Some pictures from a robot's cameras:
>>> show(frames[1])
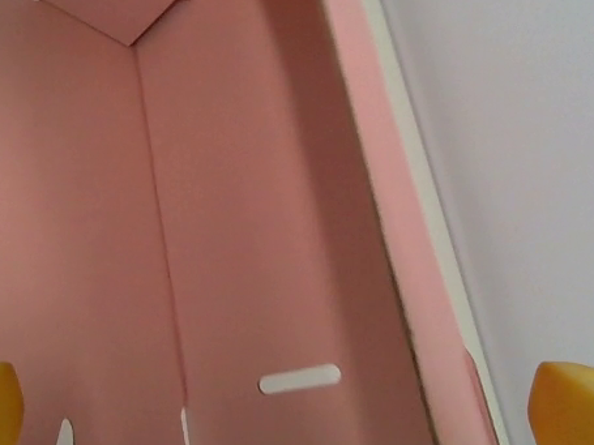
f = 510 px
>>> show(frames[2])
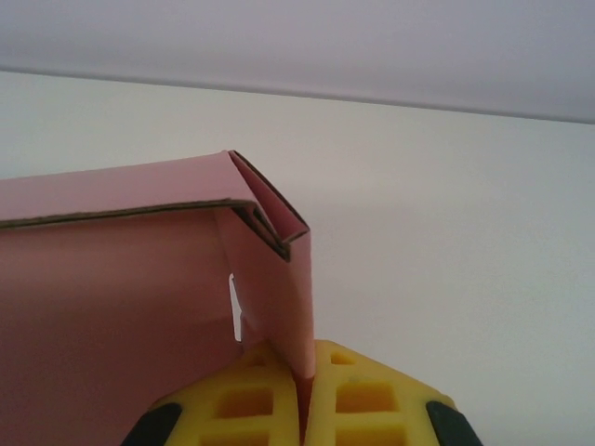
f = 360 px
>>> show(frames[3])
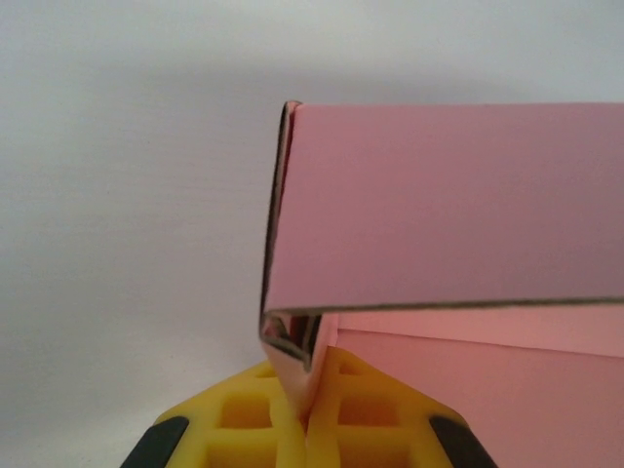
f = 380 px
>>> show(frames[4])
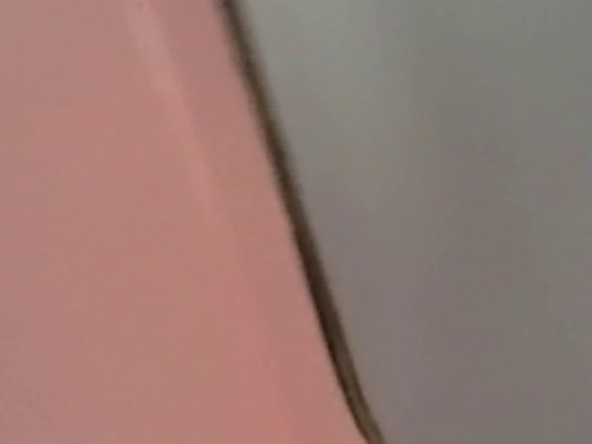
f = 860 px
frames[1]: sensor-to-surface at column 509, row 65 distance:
488 millimetres
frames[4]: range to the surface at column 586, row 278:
243 millimetres
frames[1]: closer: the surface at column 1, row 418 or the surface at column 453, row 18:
the surface at column 1, row 418
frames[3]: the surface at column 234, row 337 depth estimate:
156 millimetres
